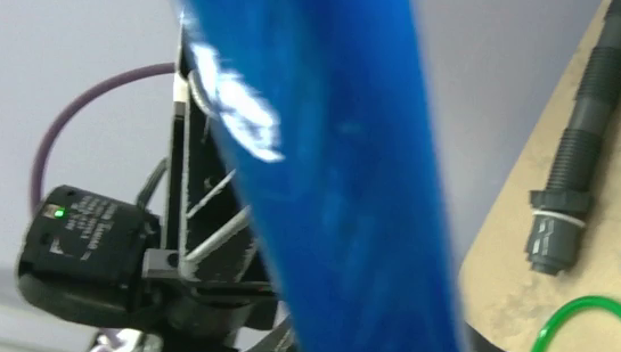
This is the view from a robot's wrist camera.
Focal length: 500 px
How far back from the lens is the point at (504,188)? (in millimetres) The camera sees the point at (504,188) at a depth of 720 mm.
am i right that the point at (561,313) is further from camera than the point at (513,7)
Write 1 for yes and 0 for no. 0
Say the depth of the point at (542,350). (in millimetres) In this image, the depth of the point at (542,350) is roughly 514 mm.
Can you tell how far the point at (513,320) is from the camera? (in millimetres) The scene depth at the point at (513,320) is 589 mm.
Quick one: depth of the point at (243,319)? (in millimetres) From the viewpoint of this photo, the point at (243,319) is 280 mm away.
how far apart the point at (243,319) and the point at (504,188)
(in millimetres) The straight-line distance between the point at (243,319) and the point at (504,188) is 554 mm.
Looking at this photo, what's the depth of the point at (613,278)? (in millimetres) The camera sees the point at (613,278) at a depth of 449 mm.
